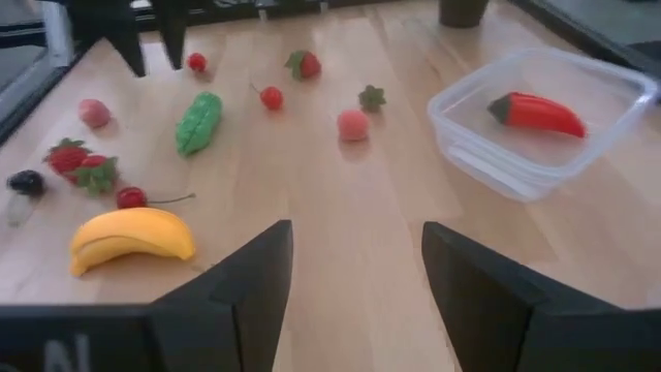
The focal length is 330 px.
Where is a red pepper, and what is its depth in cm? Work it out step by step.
Location: (520, 110)
Edge pixels: (535, 128), (540, 97)
Span in the image = sqrt((540 - 535)^2 + (128 - 97)^2) = 31 px
Physical span: about 2.9 cm
Distance = focal length * physical span / span in the image = 330 * 2.9 / 31 = 30.9 cm
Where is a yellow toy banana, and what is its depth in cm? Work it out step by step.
Location: (143, 230)
Edge pixels: (71, 247), (188, 228)
Span in the image = sqrt((188 - 71)^2 + (247 - 228)^2) = 119 px
Physical span: about 8.6 cm
Distance = focal length * physical span / span in the image = 330 * 8.6 / 119 = 23.8 cm
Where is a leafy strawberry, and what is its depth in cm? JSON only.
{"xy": [370, 98], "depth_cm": 35.9}
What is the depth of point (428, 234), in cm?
10.2
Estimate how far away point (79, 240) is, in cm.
24.5
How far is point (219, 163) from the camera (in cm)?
33.1
